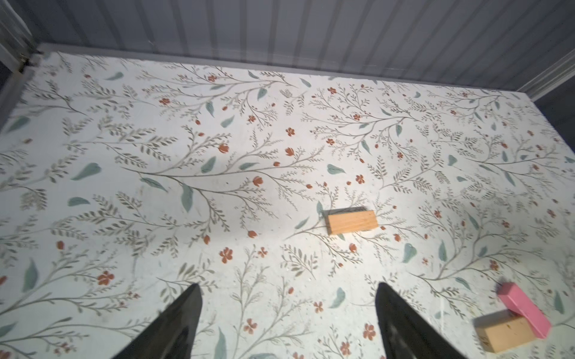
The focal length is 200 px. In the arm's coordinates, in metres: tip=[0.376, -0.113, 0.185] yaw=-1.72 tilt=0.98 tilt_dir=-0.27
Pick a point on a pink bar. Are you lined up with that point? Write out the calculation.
Pink bar: pixel (514, 297)
Spot straight below the gripper: (261, 299)
Error right in the image ≈ 0.362 m
Error up in the image ≈ -0.001 m
Image right, in the arm's axes = (cos(yaw), sin(yaw)) = (cos(-1.72), sin(-1.72)) = (-0.149, -0.989)
Image up, in the arm's axes = (-sin(yaw), cos(yaw)) = (0.989, -0.149)
Move = error right * image right + error up * image up = 0.362 * (-0.149, -0.989) + (-0.001) * (0.989, -0.149) = (-0.055, -0.358) m
Goal = tip + move = (0.376, -0.113) + (-0.055, -0.358) = (0.321, -0.471) m
Length of the move = sqrt((-0.055)^2 + (-0.358)^2) = 0.362 m
Lined up (within 0.02 m)? 0.362 >= 0.02, so no
